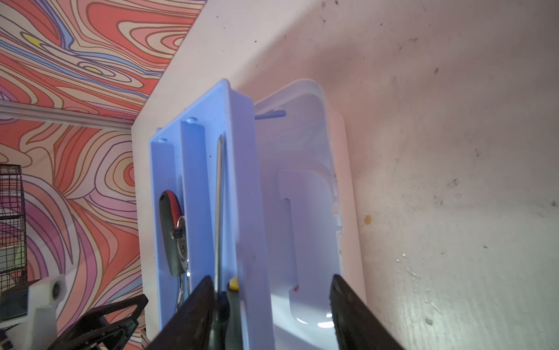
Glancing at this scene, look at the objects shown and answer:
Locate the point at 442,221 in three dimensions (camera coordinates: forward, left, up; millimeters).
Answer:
(138, -124, -31)

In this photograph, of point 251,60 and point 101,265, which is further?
point 101,265

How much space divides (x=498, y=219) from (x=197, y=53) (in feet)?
1.498

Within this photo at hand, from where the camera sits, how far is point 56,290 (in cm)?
25.3

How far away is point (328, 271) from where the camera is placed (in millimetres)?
194

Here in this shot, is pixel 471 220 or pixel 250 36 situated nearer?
pixel 471 220

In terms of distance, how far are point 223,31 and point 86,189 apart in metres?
0.723

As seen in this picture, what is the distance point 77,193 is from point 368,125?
0.896m

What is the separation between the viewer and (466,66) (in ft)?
0.424

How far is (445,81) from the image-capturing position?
0.136 meters

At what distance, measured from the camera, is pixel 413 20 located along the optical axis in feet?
0.486

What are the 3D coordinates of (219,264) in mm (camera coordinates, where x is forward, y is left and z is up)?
(139, 35, -60)

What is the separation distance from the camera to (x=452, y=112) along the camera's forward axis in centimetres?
13.4

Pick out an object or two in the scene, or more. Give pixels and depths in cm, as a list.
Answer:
- ratchet (174, 230): 16.6 cm

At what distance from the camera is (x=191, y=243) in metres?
0.147

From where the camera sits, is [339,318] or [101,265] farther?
[101,265]

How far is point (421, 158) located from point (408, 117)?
32 mm

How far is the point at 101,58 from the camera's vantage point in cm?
49.3
